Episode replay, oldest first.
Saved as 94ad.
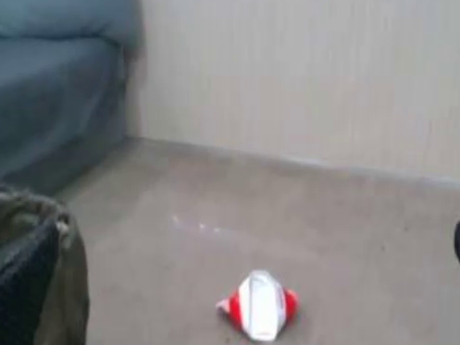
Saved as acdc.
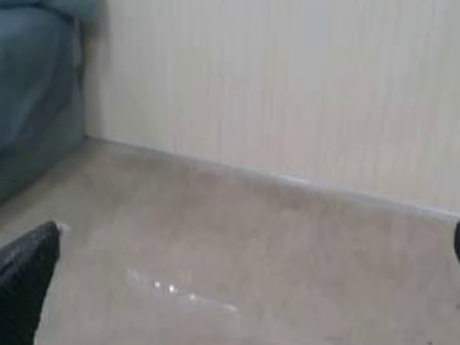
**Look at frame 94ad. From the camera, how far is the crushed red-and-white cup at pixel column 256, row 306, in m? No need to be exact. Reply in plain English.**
I'd estimate 0.8 metres.

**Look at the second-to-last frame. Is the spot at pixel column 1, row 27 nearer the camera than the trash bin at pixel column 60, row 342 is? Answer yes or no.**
no

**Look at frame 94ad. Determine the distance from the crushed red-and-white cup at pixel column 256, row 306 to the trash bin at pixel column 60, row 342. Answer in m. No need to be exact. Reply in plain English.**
approx 0.4 metres

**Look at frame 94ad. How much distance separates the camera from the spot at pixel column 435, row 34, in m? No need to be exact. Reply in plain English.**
Roughly 1.3 metres from the viewpoint.

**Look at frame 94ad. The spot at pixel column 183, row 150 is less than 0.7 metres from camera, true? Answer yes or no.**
no

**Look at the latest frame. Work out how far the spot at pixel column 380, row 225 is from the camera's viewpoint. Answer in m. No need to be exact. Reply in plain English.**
Depth: 1.0 metres.

